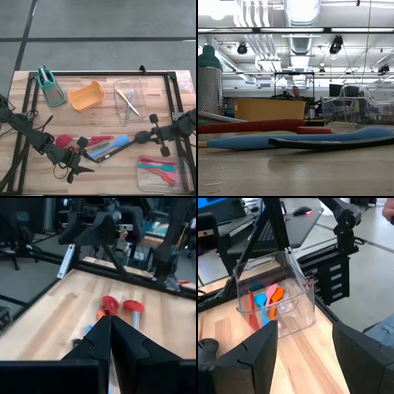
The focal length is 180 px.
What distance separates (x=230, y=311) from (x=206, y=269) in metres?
2.932

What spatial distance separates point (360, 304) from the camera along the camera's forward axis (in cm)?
169.5

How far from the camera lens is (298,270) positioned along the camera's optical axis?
1.810ft

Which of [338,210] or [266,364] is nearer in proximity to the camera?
[266,364]

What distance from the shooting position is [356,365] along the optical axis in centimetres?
7.7

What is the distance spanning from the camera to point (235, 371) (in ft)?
0.147

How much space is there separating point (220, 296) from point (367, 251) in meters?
2.425

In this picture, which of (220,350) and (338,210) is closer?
(220,350)

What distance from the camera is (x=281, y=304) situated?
0.345m

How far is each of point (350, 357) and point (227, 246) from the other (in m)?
0.850

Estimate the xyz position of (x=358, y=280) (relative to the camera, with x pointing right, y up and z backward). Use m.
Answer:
(0.701, 0.175, -2.015)

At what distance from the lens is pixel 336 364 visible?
33.2cm

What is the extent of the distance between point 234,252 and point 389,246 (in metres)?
2.425

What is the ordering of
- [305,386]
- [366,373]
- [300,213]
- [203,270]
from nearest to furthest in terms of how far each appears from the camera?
[366,373]
[305,386]
[300,213]
[203,270]

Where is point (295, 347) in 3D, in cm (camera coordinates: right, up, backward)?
(-0.2, -11.1, -38.1)

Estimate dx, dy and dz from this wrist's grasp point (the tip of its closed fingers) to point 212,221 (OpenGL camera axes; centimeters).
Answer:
(-15.3, 15.2, -19.7)

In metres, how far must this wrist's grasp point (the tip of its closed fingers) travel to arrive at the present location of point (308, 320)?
0.311

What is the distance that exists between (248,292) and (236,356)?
528 mm

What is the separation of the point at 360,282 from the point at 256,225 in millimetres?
1684

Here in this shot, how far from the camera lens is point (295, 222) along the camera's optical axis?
964 millimetres

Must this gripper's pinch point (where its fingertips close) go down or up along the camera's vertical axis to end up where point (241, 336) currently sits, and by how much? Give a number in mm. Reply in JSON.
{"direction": "down", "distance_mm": 81}

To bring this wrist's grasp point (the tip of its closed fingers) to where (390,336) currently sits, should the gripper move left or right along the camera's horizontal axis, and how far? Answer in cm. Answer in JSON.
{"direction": "right", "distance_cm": 28.0}

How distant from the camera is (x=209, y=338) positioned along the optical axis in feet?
1.380

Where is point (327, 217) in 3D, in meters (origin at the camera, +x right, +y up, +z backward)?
(0.710, 1.747, -3.975)

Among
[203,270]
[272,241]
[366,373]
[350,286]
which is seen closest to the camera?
[366,373]

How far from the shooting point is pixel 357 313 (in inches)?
63.37

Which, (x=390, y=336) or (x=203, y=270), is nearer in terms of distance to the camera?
(x=390, y=336)
